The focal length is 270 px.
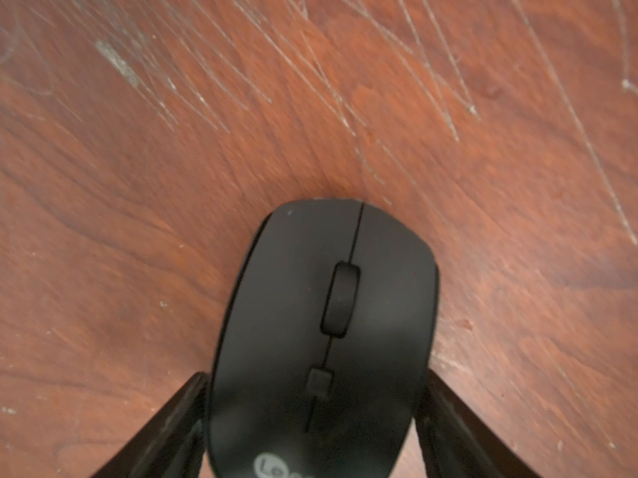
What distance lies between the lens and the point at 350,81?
8.1 cm

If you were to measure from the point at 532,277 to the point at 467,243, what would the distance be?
0.080ft

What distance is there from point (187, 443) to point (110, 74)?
0.350ft

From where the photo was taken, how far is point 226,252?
0.09 meters

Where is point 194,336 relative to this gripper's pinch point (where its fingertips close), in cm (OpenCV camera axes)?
(-4.6, -1.5, 0.5)

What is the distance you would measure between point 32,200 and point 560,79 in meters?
0.18

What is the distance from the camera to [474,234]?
0.09 meters

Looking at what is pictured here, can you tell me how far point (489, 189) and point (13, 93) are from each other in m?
0.16

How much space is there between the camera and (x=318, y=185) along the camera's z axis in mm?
88

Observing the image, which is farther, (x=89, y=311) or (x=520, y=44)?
(x=89, y=311)

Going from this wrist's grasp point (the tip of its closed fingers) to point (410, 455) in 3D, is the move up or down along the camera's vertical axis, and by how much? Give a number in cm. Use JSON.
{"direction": "down", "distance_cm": 2.9}

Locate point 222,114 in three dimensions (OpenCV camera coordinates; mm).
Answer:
(-31, -37, 85)

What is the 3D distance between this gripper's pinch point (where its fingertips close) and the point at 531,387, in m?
0.08

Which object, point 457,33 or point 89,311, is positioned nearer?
point 457,33

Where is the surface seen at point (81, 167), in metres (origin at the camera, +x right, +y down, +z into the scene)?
(-0.082, -0.023, 0.090)

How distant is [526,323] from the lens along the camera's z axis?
9.4 centimetres

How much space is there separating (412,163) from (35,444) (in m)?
0.19

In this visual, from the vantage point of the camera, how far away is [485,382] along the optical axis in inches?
3.91

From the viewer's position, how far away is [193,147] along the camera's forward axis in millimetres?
87

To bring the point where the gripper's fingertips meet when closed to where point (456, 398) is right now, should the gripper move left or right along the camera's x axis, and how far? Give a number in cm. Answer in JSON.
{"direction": "right", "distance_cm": 4.3}

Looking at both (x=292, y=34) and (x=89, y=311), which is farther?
(x=89, y=311)

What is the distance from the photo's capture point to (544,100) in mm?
80

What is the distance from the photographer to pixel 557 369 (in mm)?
97

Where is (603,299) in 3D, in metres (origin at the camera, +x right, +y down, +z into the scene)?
(0.095, 0.019, 0.092)

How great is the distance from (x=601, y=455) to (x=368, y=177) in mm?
132
